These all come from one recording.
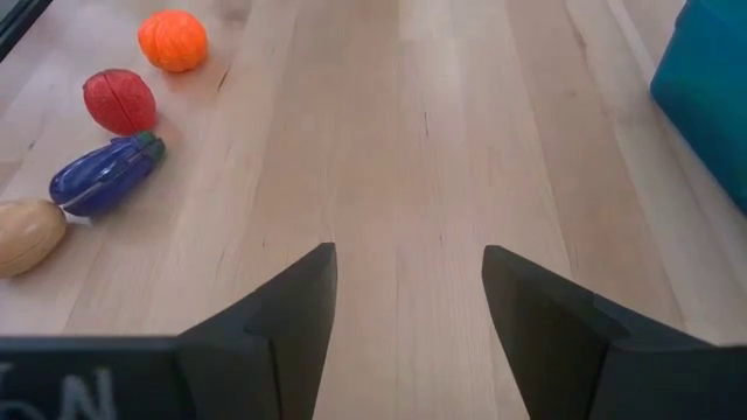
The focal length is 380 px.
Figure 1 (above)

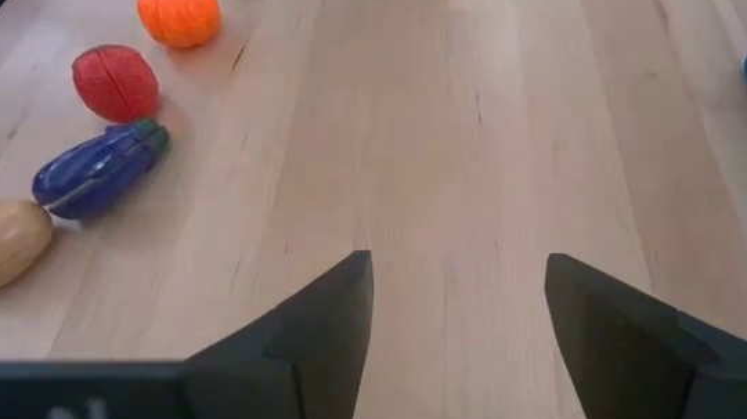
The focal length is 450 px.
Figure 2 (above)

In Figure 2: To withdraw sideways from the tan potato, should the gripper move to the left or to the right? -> right
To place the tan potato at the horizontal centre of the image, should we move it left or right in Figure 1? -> right
